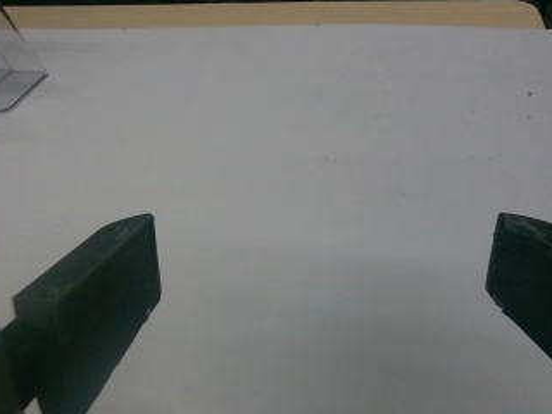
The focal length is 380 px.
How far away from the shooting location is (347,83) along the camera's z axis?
27.7cm

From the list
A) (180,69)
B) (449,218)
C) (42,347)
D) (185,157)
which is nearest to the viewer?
(42,347)

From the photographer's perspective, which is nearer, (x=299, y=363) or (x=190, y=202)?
(x=299, y=363)

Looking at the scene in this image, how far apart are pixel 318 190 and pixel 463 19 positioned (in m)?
0.258

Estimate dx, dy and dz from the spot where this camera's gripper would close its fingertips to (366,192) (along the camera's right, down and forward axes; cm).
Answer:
(4.0, -1.7, 10.1)

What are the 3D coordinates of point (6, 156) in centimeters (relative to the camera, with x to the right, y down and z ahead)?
(-19.9, -3.8, 28.0)

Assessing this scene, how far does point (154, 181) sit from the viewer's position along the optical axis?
242 millimetres

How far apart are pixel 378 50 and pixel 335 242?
183 mm

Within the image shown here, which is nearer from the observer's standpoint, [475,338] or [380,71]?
[475,338]

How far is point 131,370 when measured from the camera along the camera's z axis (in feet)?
0.554

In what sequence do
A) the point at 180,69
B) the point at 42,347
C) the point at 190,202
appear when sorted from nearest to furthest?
the point at 42,347 → the point at 190,202 → the point at 180,69

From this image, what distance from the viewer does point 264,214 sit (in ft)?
0.699

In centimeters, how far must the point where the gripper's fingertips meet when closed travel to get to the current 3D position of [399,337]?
8.1

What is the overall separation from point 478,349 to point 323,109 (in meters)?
0.176

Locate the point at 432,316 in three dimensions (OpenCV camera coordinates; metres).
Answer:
(0.070, 0.049, 0.164)

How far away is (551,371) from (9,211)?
0.304m

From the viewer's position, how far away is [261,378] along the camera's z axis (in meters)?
0.159

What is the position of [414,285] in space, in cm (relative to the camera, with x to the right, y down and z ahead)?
(6.6, 3.7, 17.5)

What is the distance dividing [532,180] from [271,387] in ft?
0.578

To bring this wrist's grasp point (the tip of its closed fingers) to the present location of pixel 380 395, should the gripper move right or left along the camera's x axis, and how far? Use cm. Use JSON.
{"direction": "right", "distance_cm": 3.0}

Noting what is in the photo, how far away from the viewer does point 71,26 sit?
1.491ft

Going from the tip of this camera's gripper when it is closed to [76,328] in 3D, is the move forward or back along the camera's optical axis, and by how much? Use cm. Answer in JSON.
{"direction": "back", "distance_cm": 4.7}

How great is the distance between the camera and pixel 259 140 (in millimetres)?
252

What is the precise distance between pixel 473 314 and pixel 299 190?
11.0cm

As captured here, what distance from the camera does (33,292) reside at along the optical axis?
0.063 m

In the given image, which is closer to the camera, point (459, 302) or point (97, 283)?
point (97, 283)

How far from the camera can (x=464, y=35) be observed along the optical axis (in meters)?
0.292
